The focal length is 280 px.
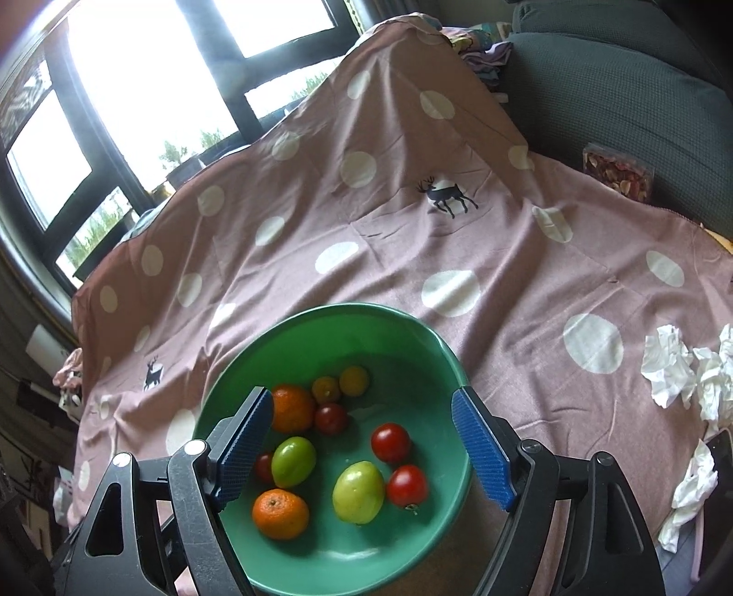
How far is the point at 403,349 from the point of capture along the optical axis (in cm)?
20.5

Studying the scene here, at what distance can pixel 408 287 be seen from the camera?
0.304 metres

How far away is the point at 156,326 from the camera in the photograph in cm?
48.0

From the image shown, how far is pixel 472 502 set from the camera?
152 mm

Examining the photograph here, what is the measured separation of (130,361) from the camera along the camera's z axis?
460 millimetres

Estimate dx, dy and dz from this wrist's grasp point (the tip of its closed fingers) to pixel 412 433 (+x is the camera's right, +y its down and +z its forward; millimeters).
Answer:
(34, 52, 67)

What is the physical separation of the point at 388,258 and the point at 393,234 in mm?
55

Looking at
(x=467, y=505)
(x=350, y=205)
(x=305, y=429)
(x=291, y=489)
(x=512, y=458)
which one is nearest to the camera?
(x=512, y=458)

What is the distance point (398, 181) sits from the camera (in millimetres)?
422

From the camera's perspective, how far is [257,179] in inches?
19.66

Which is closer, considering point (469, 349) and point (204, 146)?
point (469, 349)

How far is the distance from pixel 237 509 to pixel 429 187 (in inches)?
18.66

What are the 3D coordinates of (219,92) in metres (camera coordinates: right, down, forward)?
(-0.600, -0.913, 0.772)

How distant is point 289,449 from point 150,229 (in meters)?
0.601

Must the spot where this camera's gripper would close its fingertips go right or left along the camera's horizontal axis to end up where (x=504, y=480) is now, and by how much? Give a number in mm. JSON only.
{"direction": "right", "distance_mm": 37}

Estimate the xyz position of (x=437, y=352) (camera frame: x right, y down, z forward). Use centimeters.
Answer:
(4.2, 2.2, 16.0)

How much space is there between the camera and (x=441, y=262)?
318mm

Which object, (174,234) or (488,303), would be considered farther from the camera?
(174,234)

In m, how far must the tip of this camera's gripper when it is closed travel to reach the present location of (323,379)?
0.117

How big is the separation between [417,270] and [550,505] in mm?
287

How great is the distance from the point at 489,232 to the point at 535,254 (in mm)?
78

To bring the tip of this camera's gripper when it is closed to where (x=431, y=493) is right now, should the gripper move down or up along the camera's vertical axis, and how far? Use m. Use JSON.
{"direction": "down", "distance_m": 0.083}

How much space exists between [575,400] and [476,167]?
1.211ft

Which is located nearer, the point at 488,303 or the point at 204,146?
the point at 488,303

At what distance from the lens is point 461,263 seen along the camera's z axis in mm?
308

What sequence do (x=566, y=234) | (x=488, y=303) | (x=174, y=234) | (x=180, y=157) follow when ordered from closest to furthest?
(x=488, y=303) → (x=566, y=234) → (x=174, y=234) → (x=180, y=157)

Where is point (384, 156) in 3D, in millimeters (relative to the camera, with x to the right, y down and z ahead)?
(33, -270, 428)
